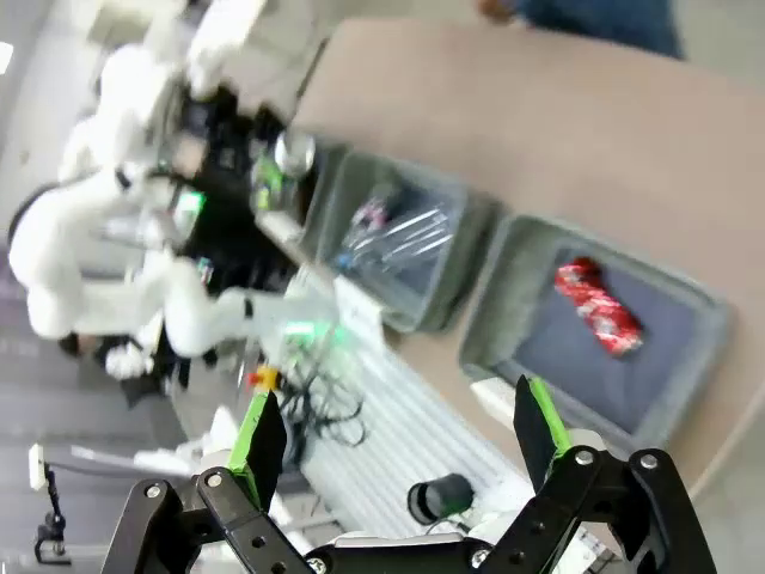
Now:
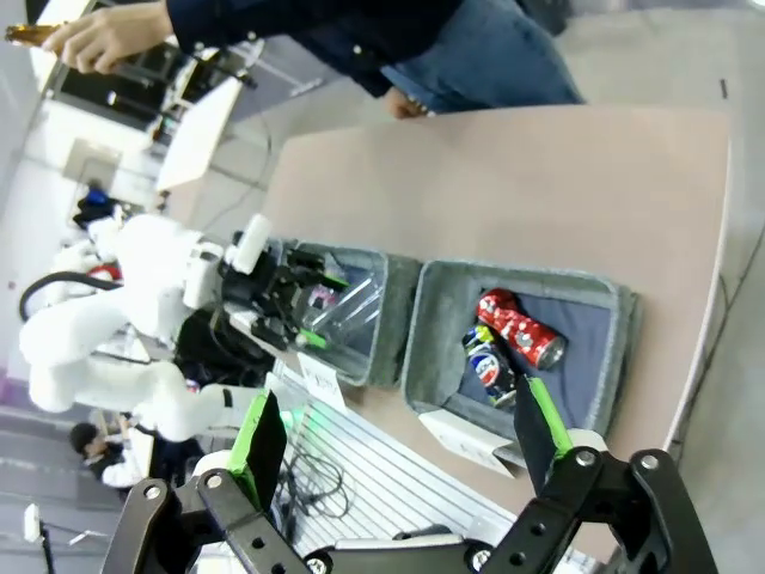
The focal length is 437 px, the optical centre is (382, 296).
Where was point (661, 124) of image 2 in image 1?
out of view
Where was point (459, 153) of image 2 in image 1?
[551, 83]
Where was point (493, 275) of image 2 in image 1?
[581, 239]
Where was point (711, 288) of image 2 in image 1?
out of view
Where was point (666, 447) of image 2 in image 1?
[717, 470]
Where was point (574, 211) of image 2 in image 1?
[679, 188]
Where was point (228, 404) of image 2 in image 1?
[249, 315]
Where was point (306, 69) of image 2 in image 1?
out of view
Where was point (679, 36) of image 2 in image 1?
out of view
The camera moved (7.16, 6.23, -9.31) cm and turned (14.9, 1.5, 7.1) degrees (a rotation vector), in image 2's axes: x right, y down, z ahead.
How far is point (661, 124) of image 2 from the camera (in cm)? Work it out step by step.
Same point in image 1: out of view, so can't triangulate
Depth ≈ 48.0 cm
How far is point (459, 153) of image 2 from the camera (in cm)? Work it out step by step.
Same point in image 1: (551, 83)
Lens distortion: too large to triangulate
Depth ≈ 74.8 cm
